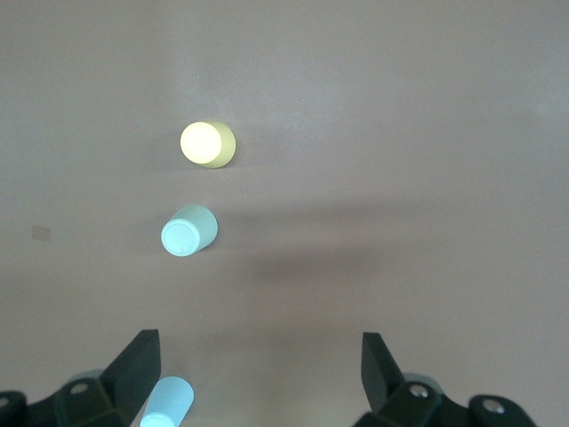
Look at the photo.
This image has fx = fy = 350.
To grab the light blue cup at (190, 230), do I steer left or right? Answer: left
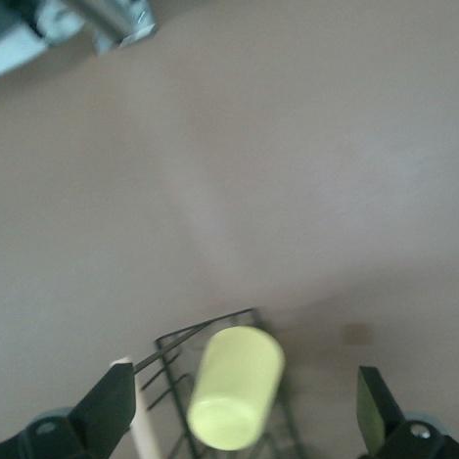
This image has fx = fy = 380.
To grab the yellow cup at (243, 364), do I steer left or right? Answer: left
